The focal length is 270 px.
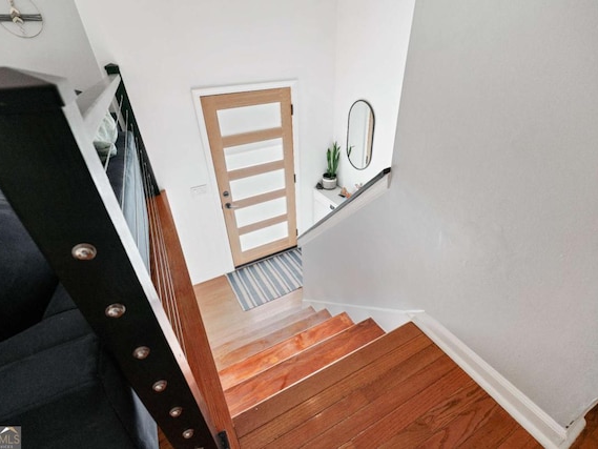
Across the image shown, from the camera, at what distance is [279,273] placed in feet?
11.9

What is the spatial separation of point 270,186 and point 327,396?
2656 mm

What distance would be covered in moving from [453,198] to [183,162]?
2.48m

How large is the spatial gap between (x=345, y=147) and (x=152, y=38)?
2177 mm

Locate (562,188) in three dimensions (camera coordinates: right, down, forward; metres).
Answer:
(0.66, -0.09, 0.70)

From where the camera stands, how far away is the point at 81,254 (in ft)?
1.05

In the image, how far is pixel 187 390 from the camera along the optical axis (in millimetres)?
545

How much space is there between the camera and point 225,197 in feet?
10.3

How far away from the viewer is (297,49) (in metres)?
2.77

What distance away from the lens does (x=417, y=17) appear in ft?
3.06

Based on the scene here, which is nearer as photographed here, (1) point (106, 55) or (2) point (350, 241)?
(2) point (350, 241)

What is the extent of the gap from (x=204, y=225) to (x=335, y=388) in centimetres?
246

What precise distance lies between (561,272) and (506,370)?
1.55 ft

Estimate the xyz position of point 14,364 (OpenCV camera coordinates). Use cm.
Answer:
(-42, 20, 38)

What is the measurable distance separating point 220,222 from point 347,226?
193 centimetres

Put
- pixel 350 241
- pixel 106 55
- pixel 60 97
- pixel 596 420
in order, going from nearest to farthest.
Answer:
pixel 60 97 → pixel 596 420 → pixel 350 241 → pixel 106 55

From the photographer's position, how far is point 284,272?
12.0 feet

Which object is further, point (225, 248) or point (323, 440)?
point (225, 248)

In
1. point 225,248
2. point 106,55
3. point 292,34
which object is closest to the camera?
point 106,55

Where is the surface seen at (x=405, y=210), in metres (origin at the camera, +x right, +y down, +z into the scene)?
(0.47, -0.06, 1.23)

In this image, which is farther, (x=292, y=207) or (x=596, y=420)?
(x=292, y=207)

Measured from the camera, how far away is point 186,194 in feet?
9.36

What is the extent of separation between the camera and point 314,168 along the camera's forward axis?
3542 mm
